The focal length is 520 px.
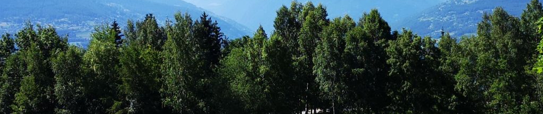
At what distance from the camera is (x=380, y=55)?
4230cm

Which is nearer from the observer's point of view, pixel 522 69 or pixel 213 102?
pixel 213 102

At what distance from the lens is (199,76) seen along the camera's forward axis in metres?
40.6

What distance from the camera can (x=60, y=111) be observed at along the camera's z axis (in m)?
43.3

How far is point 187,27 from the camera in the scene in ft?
175

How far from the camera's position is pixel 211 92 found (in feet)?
130

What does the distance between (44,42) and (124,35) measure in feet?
73.2

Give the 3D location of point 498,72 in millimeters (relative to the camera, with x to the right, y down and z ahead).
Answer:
(19379, 1375, 43576)

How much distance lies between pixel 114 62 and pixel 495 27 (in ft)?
131

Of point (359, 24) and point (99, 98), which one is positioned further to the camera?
point (359, 24)

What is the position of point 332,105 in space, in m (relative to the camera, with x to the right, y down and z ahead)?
(5.21, 4.16, 44.23)

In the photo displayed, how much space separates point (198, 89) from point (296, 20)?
16802mm

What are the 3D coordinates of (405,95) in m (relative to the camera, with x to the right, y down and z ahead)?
(10.56, 3.02, 40.60)

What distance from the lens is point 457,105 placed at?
43778mm

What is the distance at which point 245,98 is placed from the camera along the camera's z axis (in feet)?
130

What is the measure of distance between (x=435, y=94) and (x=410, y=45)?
5.21 metres

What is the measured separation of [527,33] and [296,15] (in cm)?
2364

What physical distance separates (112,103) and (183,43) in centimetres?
867

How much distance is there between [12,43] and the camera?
2328 inches

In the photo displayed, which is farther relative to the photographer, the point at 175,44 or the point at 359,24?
the point at 359,24

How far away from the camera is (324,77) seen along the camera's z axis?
41036mm
